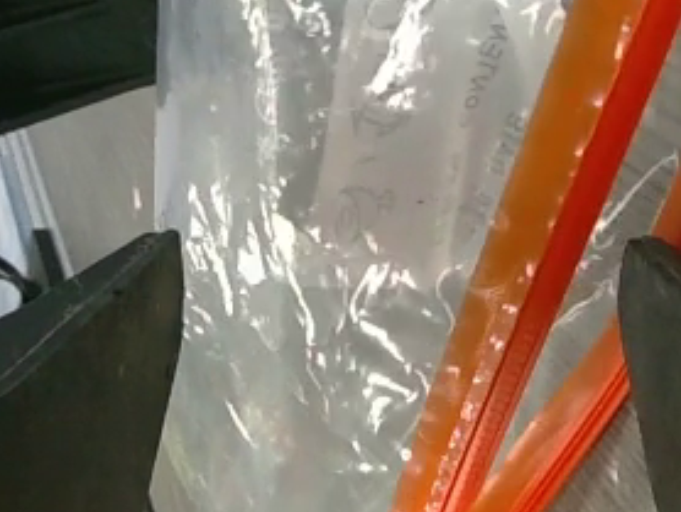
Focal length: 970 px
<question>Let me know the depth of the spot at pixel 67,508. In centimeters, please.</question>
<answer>Approx. 11 cm.</answer>
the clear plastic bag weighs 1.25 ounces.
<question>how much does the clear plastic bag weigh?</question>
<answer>the clear plastic bag weighs 1.25 ounces.</answer>
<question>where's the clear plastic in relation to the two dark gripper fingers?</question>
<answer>it's between the two gripper fingers.</answer>
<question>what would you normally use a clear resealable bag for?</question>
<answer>storing and protecting small items</answer>
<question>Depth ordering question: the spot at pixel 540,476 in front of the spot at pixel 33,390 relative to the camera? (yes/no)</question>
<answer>No.</answer>
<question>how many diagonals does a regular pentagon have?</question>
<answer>a regular pentagon has five diagonals.</answer>
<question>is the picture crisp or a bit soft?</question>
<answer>a bit soft and grainy</answer>
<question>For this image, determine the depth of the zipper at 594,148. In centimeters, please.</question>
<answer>Approx. 12 cm.</answer>
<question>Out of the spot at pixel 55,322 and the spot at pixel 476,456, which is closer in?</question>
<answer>The spot at pixel 55,322.</answer>
